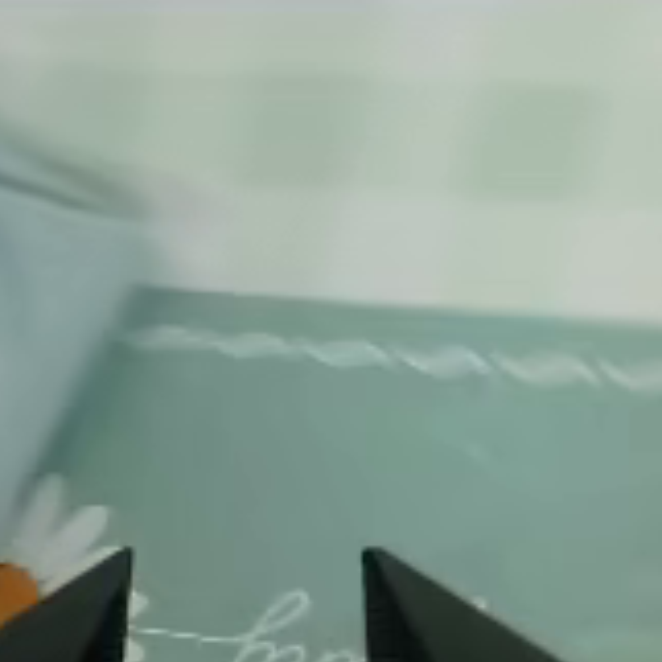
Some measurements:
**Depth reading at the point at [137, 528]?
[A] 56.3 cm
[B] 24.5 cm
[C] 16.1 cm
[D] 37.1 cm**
[D] 37.1 cm

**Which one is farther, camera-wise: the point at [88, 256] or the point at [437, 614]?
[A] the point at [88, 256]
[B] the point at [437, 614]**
[A] the point at [88, 256]

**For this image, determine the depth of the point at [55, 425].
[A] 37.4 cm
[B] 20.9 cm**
[A] 37.4 cm

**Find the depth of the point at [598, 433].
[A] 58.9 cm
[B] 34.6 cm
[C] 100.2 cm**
[B] 34.6 cm

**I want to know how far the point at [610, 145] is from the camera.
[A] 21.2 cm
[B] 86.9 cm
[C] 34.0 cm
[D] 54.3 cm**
[C] 34.0 cm

